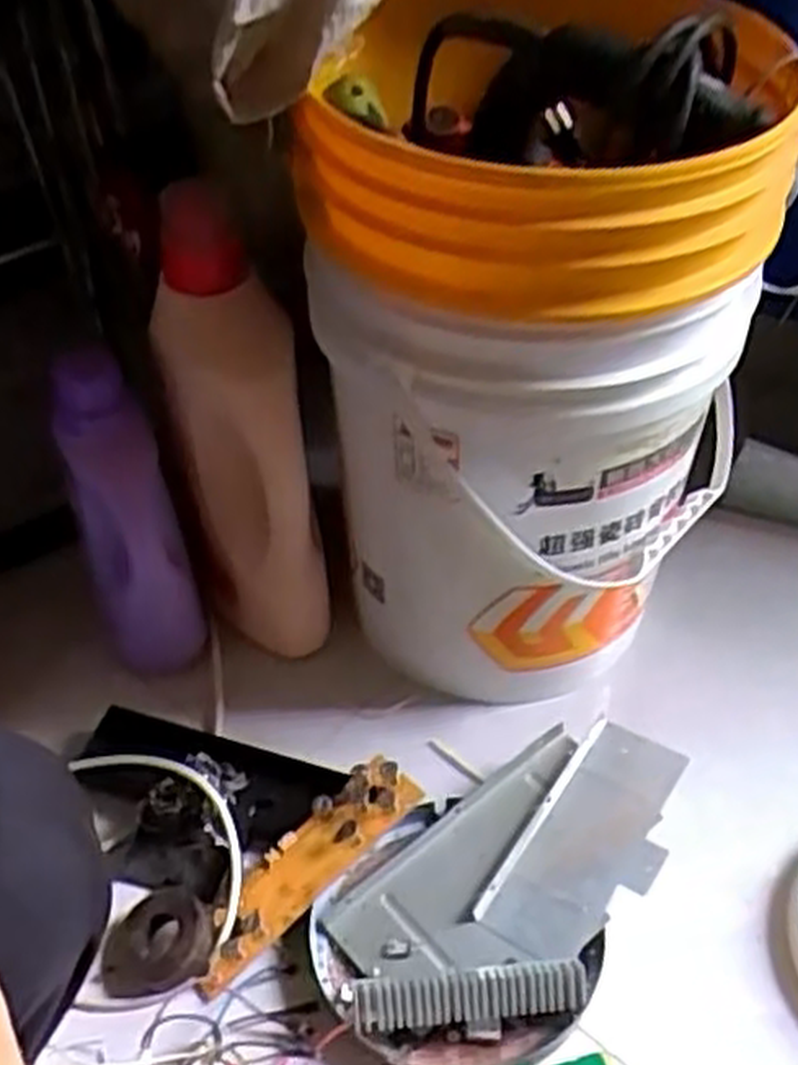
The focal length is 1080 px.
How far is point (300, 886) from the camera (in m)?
0.769
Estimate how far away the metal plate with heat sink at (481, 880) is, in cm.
77.2
